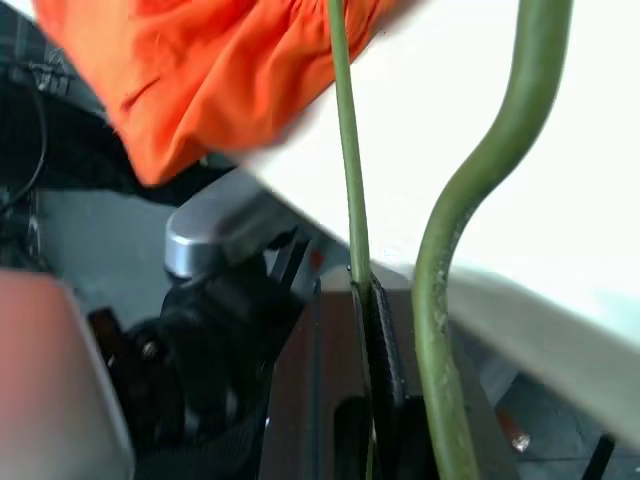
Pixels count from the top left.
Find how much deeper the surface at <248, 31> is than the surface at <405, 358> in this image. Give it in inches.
Approx. 4.0 inches.
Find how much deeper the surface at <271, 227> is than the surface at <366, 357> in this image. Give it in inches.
Approx. 13.5 inches.
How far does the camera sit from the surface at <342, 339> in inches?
Approx. 2.6 inches.
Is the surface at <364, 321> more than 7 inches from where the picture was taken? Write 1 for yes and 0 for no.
0
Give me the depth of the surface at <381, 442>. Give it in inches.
Approx. 2.6 inches.
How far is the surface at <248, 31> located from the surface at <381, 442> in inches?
Approx. 6.3 inches.
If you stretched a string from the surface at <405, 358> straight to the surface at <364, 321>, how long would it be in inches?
Approx. 0.7 inches.
